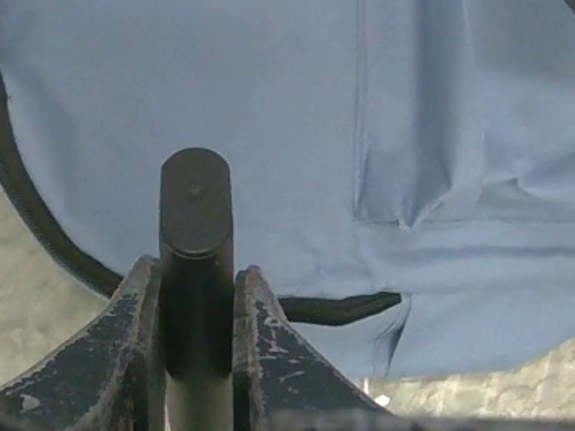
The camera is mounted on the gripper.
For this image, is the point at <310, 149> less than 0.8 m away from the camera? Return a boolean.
true
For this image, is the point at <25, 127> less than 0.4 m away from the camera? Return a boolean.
true
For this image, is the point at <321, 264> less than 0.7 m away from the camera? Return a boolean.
true
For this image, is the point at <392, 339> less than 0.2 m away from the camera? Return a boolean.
false
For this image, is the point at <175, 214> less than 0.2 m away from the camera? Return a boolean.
true
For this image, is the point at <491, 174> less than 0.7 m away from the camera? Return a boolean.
true
